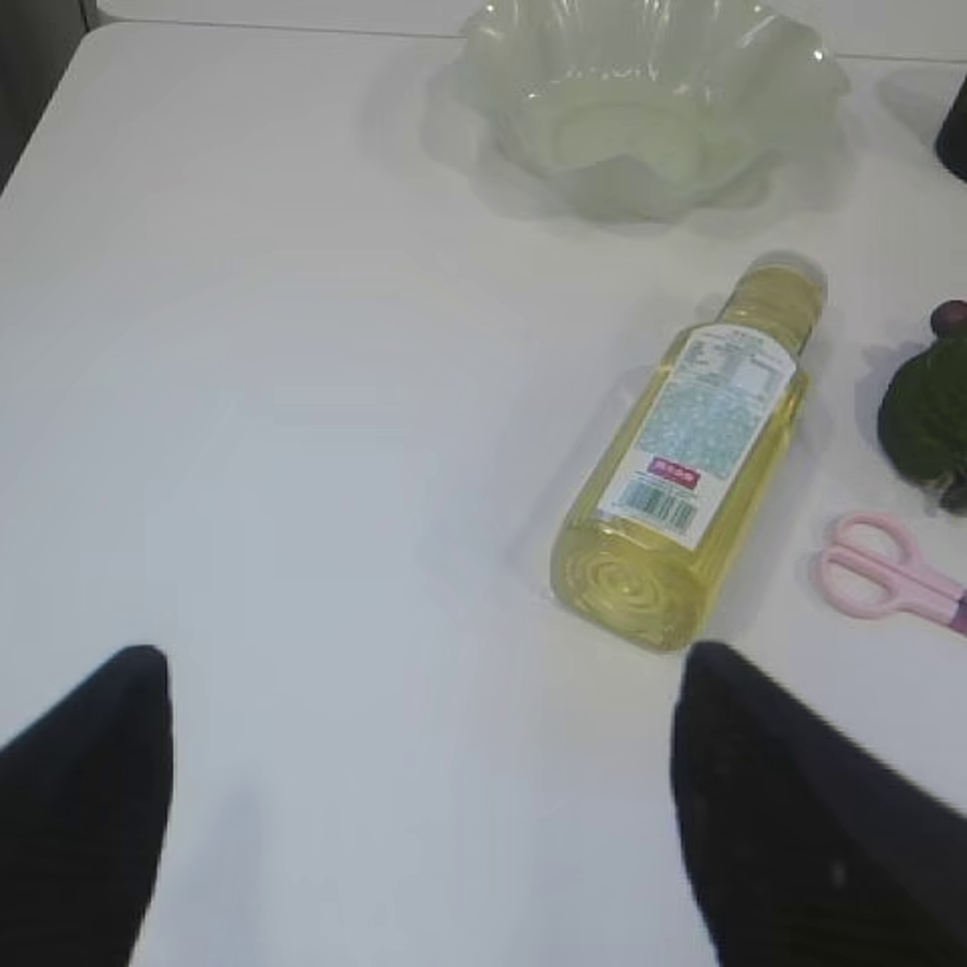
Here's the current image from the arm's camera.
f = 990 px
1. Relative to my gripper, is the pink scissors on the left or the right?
right
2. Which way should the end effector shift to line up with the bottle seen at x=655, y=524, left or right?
right
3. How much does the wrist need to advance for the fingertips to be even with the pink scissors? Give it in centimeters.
26.1 centimeters
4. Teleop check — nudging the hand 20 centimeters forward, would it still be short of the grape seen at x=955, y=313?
yes
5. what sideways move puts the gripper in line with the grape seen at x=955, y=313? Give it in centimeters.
23.9 centimeters to the right
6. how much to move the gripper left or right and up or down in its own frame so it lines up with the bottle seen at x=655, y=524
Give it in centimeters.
8.6 centimeters to the right and 7.6 centimeters down
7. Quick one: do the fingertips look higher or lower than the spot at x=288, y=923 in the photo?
higher
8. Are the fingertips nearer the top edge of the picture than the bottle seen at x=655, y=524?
no
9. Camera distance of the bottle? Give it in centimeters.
35.5 centimeters
